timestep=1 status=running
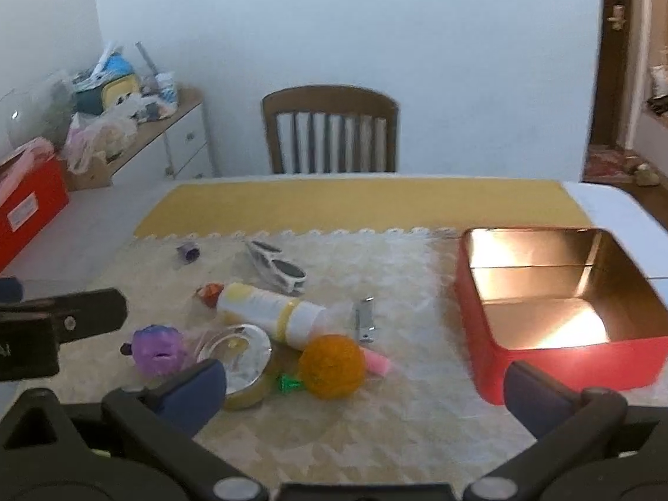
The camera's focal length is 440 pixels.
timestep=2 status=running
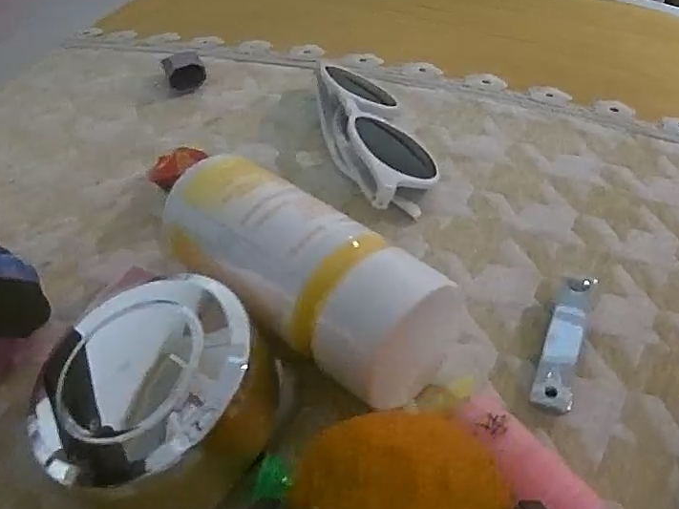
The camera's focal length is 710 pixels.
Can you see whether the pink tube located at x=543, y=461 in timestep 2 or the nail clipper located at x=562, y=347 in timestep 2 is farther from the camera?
Of the pink tube located at x=543, y=461 in timestep 2 and the nail clipper located at x=562, y=347 in timestep 2, the more distant from the viewpoint is the nail clipper.
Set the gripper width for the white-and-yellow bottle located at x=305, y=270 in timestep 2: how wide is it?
Measured across, the white-and-yellow bottle located at x=305, y=270 in timestep 2 comes to 1.6 inches.
